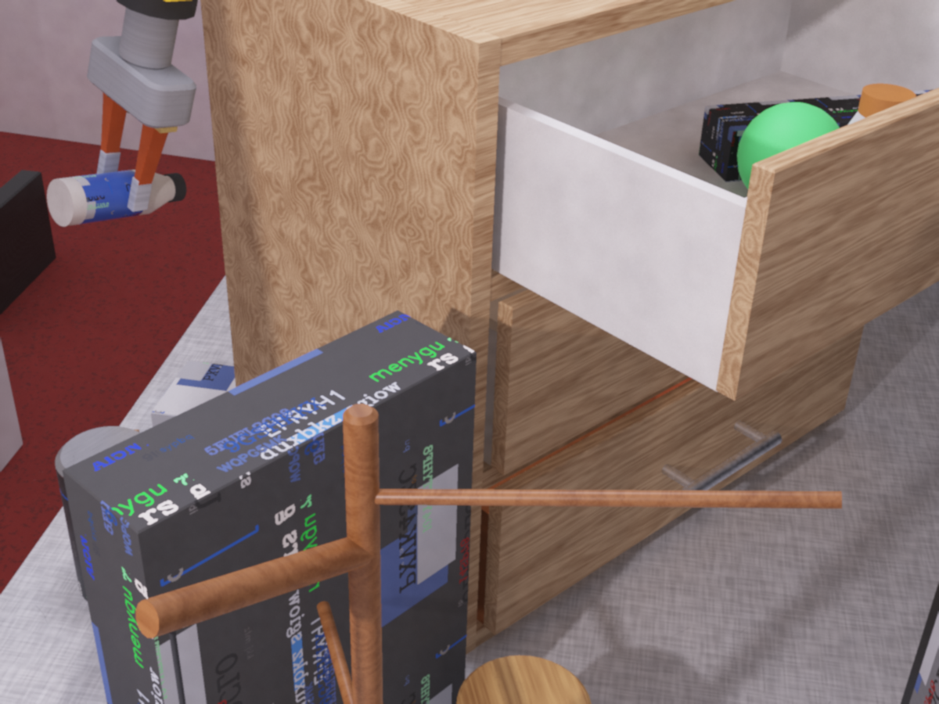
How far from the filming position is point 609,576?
920 mm

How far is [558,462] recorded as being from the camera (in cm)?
81.1

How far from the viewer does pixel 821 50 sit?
97.0 centimetres

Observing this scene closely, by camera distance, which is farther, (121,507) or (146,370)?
(146,370)

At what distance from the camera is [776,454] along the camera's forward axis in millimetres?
1057

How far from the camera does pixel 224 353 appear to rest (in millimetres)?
1170

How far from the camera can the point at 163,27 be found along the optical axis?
1129 millimetres

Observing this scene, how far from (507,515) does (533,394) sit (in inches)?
3.51

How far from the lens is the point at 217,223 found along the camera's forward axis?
3.36 metres

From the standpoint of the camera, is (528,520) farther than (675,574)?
No

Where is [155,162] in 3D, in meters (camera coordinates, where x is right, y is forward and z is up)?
(-0.310, 1.196, 0.187)

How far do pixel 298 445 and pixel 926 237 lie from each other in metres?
0.36

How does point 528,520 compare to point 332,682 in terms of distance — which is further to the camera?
point 528,520

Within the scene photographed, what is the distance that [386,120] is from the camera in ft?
2.27

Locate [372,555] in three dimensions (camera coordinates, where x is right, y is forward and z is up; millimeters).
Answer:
(-36, 449, -75)

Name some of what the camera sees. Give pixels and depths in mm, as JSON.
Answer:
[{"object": "bottle", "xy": [107, 196], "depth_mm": 1201}]

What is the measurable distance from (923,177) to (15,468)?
2.14 meters

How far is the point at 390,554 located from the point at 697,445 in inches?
14.37
